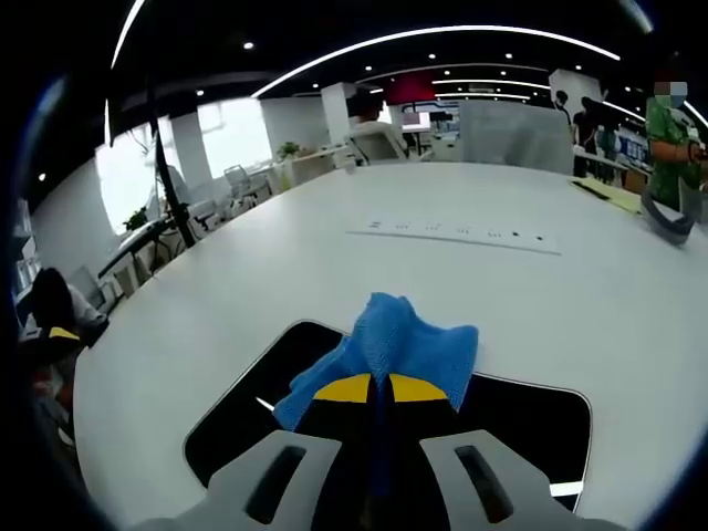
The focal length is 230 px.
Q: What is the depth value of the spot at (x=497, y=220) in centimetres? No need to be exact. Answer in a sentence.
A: In camera coordinates, the spot at (x=497, y=220) has a depth of 30 cm.
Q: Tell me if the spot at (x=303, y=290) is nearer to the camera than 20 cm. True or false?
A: False
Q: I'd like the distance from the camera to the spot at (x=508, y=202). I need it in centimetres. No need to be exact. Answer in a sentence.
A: The image puts the spot at (x=508, y=202) at a depth of 35 cm.
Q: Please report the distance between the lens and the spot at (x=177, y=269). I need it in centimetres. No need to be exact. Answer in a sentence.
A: By my estimate, the spot at (x=177, y=269) is 38 cm from the camera.
